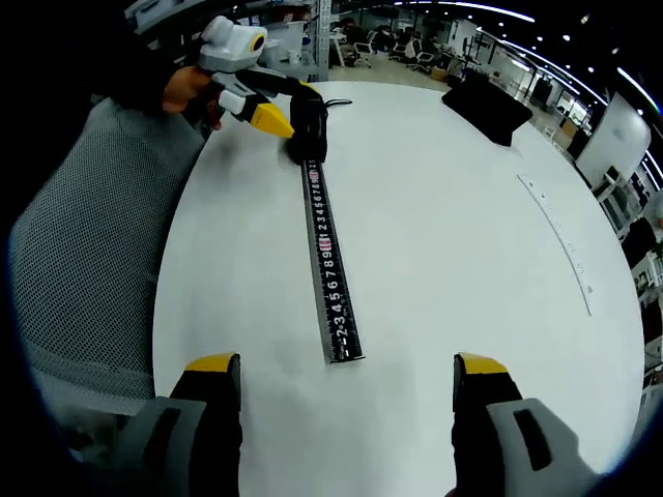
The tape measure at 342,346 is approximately 26mm in width.
